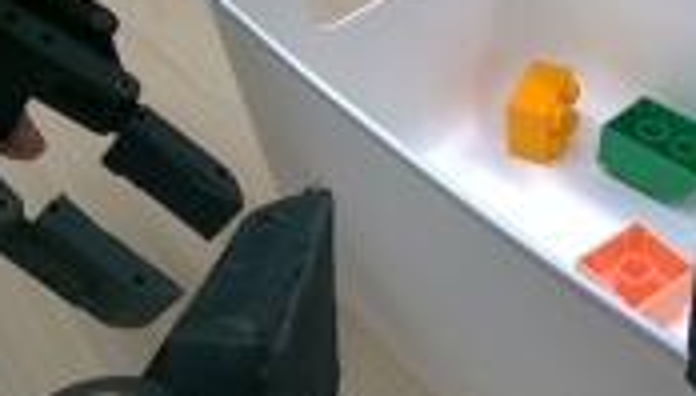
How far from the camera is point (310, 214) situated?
0.094 m

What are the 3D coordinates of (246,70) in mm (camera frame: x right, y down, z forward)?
(-29, -38, 262)

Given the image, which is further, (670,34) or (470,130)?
(470,130)

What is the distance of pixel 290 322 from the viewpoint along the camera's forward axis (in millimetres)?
75

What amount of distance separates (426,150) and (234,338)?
324mm

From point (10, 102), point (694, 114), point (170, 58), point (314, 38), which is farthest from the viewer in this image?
point (170, 58)

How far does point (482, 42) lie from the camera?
0.388 metres

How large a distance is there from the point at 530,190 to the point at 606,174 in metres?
0.034

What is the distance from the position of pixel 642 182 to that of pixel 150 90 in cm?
25.9

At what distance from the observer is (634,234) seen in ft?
1.040

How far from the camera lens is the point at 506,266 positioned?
0.186 m

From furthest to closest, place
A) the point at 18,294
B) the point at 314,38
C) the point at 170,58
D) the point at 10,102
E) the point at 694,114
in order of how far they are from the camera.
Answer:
the point at 170,58 > the point at 18,294 > the point at 694,114 > the point at 314,38 > the point at 10,102

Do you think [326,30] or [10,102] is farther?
[326,30]

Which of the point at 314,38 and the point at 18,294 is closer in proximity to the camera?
the point at 314,38

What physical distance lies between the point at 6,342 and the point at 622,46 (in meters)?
0.288

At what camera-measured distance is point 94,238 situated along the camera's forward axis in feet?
0.721

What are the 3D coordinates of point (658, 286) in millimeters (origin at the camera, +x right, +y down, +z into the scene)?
(111, 31, 299)

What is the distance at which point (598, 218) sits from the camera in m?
0.355

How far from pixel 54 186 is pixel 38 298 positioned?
0.223 feet

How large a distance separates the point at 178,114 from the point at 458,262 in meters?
0.275

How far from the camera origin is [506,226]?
17.4 cm

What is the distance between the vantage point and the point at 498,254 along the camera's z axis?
185 millimetres

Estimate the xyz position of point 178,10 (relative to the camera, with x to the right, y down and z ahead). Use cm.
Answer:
(-9.7, -11.0, 51.9)
